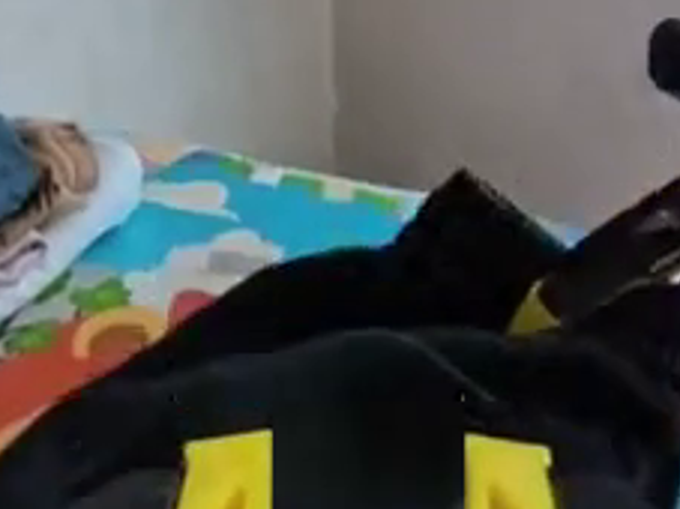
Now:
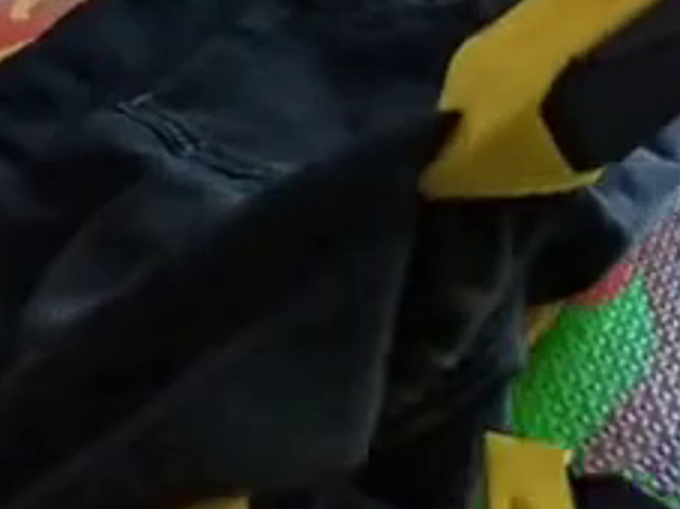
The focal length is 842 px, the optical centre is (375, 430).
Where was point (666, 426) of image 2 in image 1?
out of view
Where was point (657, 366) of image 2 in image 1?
out of view
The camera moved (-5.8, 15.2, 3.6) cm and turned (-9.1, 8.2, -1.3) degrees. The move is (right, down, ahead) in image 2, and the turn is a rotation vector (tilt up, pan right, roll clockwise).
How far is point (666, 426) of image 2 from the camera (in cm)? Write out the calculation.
Same point in image 1: out of view, so can't triangulate
Depth by eye ≈ 35.5 cm
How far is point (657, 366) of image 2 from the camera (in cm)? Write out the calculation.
Same point in image 1: out of view, so can't triangulate
Depth by eye ≈ 37.8 cm
